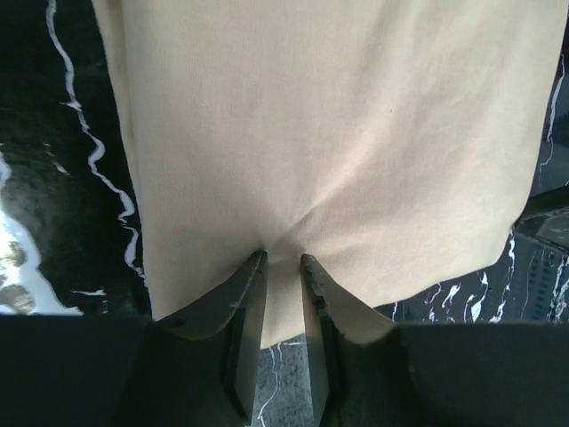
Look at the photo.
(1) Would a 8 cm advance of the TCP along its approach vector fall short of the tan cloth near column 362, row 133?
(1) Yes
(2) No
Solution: 2
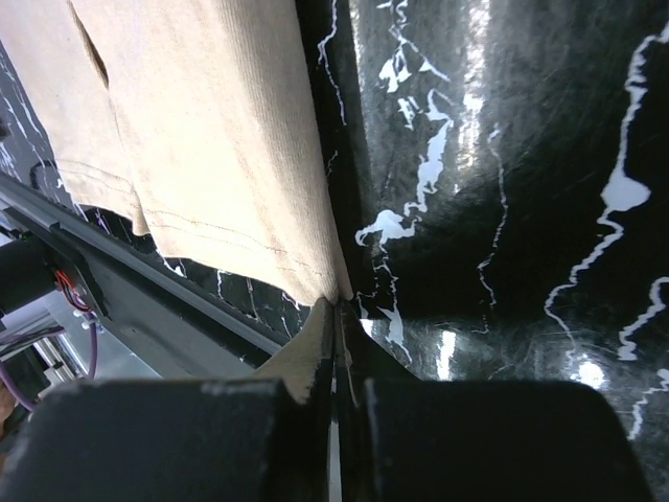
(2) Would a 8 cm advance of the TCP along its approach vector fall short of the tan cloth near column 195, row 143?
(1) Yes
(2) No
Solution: 2
